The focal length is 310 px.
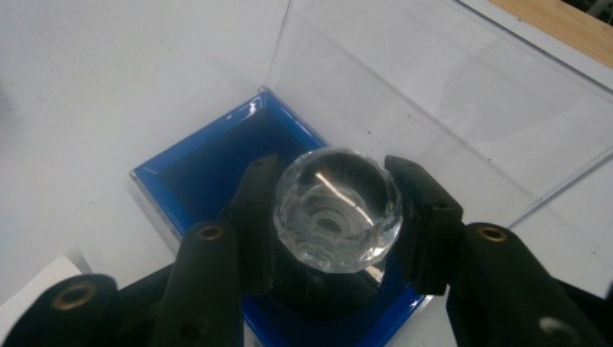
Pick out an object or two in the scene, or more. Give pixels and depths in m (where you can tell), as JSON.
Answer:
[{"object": "clear hinged lid", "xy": [435, 94]}, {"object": "clear faceted knob", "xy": [336, 210]}, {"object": "blue tray", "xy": [210, 169], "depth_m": 0.155}]

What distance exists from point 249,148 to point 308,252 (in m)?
0.09

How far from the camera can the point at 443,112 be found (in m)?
0.20

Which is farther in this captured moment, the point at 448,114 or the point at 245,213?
the point at 448,114

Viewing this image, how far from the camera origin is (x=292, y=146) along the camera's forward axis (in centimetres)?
16.4

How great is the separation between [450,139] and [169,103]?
0.568 feet

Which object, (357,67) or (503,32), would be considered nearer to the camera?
(357,67)

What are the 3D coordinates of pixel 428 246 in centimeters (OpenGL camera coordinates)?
(3.1, -1.8, -7.8)

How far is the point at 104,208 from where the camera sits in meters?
0.16

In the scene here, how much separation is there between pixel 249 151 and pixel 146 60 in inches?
4.34

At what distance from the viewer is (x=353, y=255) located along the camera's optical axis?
3.26 inches

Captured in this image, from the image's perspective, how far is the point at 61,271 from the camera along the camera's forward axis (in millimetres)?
141

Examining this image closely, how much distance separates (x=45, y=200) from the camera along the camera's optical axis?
0.517ft

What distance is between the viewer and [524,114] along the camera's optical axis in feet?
0.67

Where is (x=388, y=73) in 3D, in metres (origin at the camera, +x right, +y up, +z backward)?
(0.057, 0.070, -0.216)

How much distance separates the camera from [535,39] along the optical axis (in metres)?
0.24

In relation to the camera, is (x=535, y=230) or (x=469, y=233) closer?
(x=469, y=233)

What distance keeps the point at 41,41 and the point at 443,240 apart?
0.890 ft
